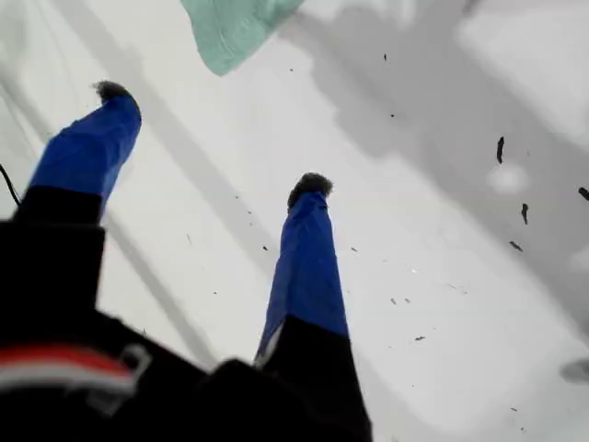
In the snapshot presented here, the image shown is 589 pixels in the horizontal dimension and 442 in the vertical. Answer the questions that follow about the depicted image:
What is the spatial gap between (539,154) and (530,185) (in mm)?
14

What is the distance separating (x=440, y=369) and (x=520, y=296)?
0.073 meters

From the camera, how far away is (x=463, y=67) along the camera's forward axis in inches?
7.01

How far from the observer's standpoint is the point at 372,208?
0.767 feet

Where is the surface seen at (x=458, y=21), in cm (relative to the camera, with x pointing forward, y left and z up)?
(17.2, -6.3, 7.6)

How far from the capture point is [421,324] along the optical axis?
249mm

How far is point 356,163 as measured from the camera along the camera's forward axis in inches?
8.97

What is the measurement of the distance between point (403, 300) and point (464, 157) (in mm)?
91

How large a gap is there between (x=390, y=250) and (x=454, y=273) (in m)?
0.034

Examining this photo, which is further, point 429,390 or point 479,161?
point 429,390

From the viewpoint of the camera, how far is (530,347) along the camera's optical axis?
21.5cm

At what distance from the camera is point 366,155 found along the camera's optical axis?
0.728ft

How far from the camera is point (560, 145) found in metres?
0.169

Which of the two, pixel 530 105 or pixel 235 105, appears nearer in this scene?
pixel 530 105

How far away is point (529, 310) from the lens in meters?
0.207

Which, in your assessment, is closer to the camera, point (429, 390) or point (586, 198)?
point (586, 198)

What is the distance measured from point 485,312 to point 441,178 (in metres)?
0.071

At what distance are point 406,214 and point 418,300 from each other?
5.1cm

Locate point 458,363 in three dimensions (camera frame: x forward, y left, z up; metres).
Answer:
(0.246, -0.091, -0.076)

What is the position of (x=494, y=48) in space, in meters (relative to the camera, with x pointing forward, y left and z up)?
(0.169, -0.075, 0.064)

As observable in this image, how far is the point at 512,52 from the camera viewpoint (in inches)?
6.53
